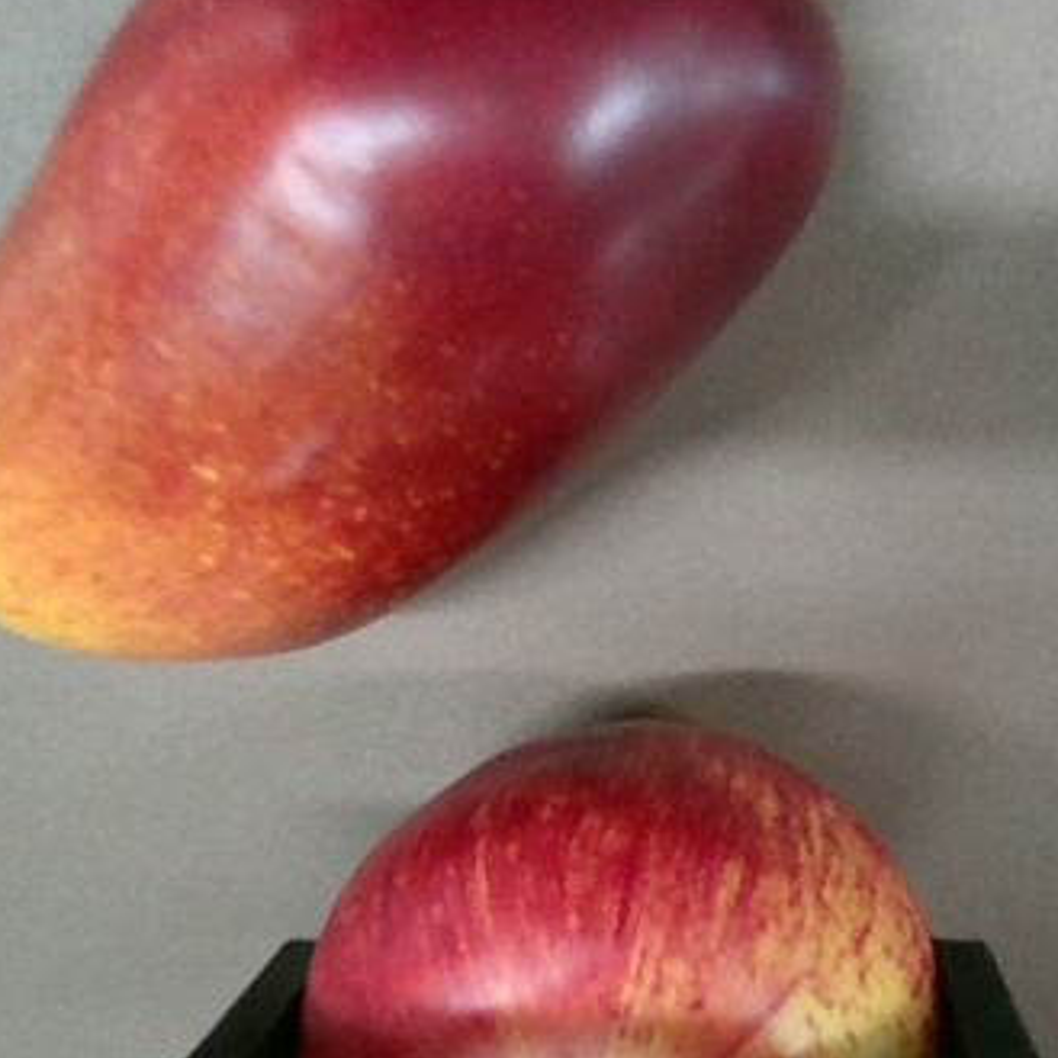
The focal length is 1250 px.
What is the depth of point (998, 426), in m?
0.169
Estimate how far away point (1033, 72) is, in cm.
15.8
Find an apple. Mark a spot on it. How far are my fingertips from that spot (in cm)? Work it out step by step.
Where the fingertips would meet: at (633, 1031), depth ≈ 16.4 cm
Apple: at (619, 1011), depth ≈ 12.0 cm
Ahead = object depth - fingertip depth = 12.0 - 16.4 = -4.4 cm
Right of the fingertips ≈ 0.1 cm
Down from the fingertips ≈ -1.9 cm
Distance = √(ahead² + right² + down²) = √((-4.4)² + 0.1² + (-1.9)²) = 4.8 cm
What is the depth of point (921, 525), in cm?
17.3
